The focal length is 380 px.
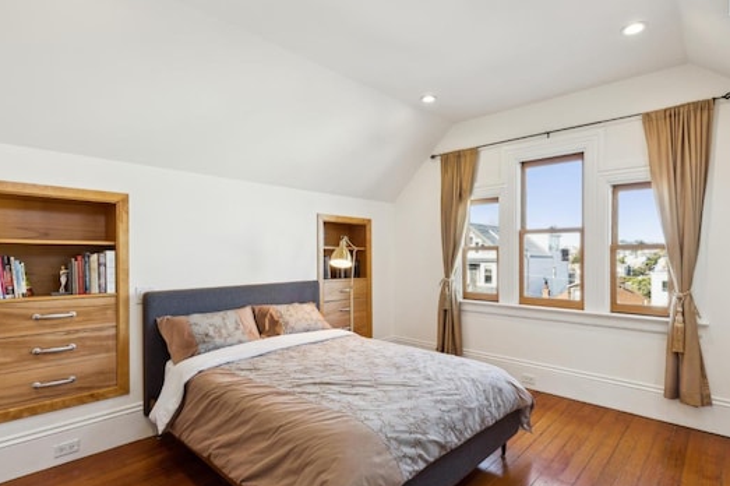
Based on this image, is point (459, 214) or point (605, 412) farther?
point (459, 214)

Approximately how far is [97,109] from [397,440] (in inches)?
111

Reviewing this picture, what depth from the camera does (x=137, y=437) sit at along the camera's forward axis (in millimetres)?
3020

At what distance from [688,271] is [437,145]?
291cm

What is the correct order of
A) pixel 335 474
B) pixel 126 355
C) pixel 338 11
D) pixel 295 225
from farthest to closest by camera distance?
pixel 295 225
pixel 126 355
pixel 338 11
pixel 335 474

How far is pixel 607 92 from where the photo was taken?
132 inches

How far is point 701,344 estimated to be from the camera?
2741mm

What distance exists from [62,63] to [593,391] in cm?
469

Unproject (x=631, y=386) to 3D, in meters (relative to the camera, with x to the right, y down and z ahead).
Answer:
(2.35, 1.26, 3.07)

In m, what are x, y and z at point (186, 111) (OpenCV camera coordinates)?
(-1.32, -0.97, 3.00)

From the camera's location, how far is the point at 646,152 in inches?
121

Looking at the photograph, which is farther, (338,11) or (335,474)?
(338,11)

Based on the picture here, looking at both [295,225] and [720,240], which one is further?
[295,225]

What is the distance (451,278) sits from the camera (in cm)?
436

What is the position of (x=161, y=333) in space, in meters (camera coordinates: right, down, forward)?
(-1.57, 0.71, 3.06)

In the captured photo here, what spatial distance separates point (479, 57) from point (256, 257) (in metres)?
2.69

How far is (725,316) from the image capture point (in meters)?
2.65

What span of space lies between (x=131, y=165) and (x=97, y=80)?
2.30ft

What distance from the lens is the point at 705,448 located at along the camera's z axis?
2443 mm

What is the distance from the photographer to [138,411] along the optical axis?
120 inches

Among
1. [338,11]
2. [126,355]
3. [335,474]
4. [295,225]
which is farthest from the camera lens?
[295,225]

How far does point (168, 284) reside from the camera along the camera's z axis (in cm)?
326

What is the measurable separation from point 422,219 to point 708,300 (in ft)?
9.79
